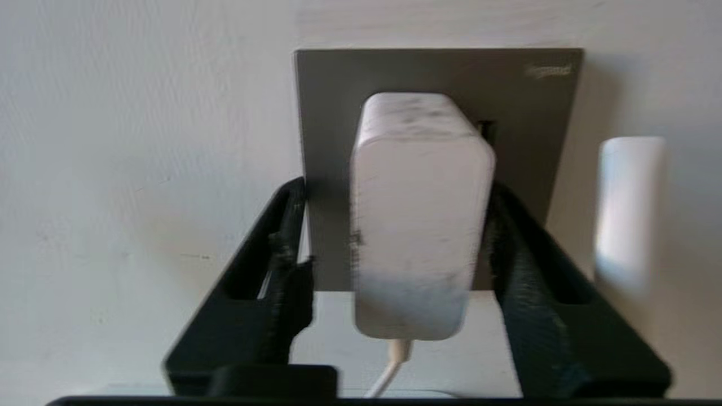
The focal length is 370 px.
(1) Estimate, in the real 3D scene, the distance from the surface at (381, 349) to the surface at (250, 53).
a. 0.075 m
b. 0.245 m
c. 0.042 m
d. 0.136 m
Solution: d
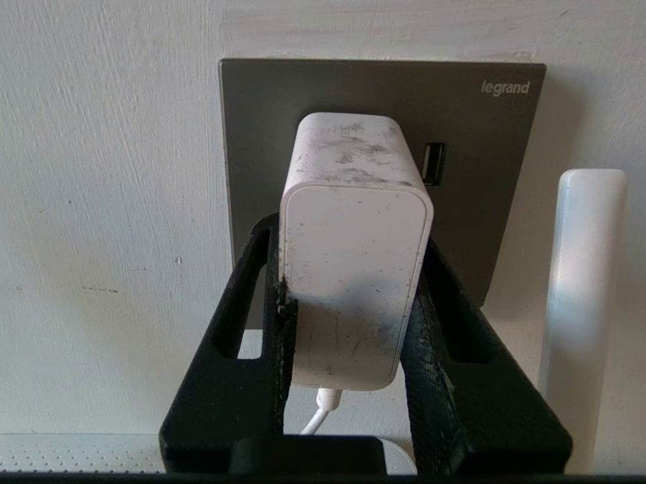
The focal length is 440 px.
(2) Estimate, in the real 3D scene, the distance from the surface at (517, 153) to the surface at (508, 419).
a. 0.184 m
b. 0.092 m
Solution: b
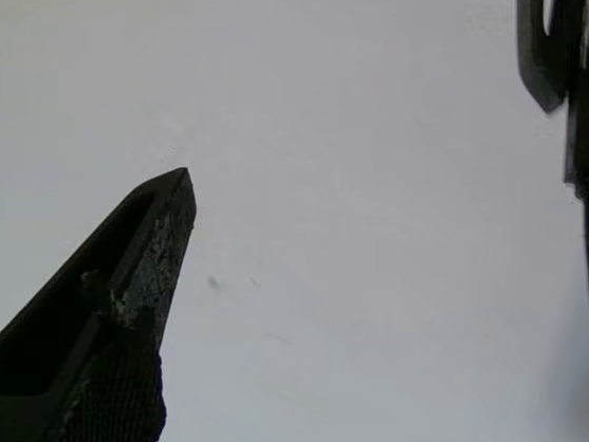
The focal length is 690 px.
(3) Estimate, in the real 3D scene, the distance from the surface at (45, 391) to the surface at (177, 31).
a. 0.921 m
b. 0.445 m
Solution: b
